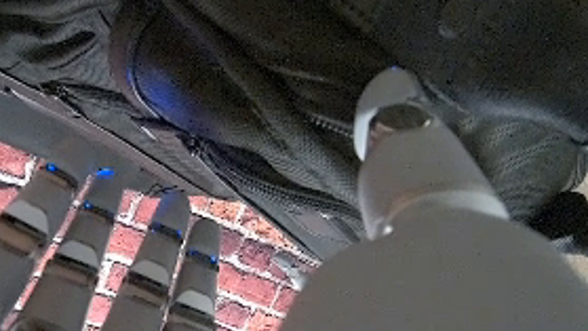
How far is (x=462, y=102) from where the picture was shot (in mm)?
167

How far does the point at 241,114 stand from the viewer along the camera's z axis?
0.570 feet

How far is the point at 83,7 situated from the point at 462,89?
6.13 inches

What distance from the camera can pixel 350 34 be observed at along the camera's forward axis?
5.84 inches

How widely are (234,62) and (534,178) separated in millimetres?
164

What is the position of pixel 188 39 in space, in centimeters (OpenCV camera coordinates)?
(-4.0, -4.2, 17.6)

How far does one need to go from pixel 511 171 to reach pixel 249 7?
153 mm

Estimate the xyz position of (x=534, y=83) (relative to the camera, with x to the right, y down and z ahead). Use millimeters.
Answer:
(69, -21, 169)

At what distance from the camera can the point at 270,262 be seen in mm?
1096

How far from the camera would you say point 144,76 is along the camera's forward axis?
0.600 ft

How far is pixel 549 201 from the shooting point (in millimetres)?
273

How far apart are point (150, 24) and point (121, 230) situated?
0.712 m

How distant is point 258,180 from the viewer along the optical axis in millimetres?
205

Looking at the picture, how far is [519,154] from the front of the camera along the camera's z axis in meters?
0.237

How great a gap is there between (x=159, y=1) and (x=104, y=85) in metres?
0.086

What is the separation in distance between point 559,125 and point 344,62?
7.2 cm

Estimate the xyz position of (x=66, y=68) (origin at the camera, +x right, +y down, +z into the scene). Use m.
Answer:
(-0.120, -0.049, 0.238)

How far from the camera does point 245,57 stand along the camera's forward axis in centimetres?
15.7
